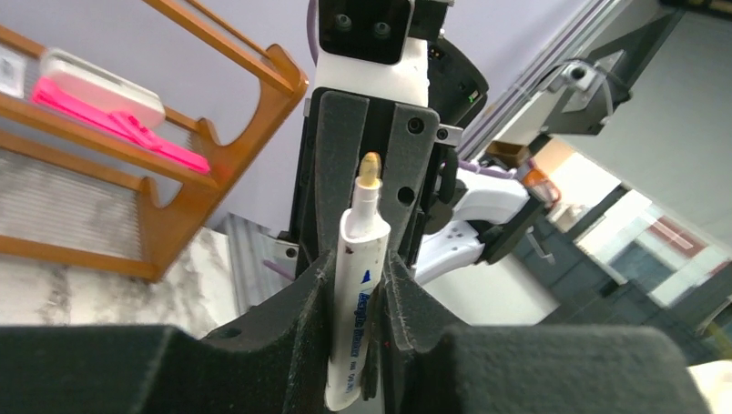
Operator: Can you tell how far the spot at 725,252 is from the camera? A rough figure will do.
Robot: Maybe 192 centimetres.
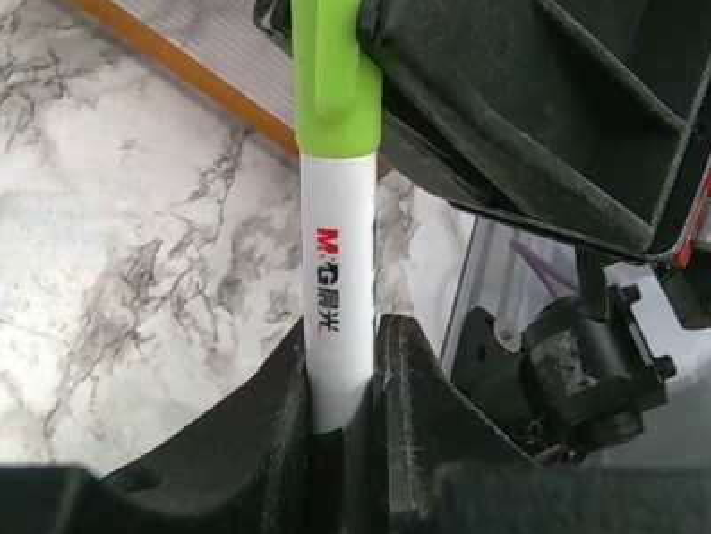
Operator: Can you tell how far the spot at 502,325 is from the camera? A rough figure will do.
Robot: Maybe 61 centimetres.
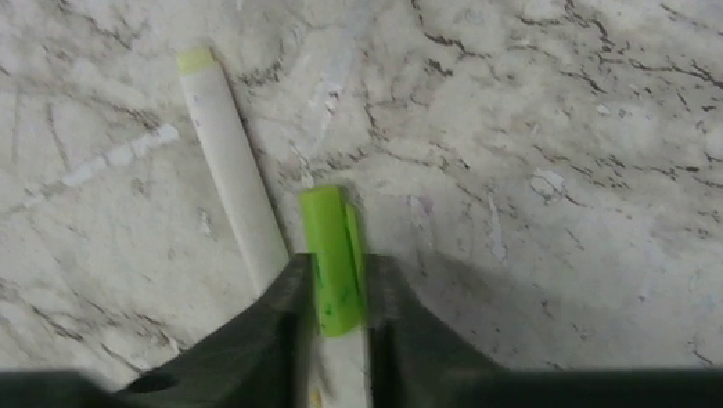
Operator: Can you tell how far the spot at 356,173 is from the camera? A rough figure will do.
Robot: Maybe 17 centimetres.
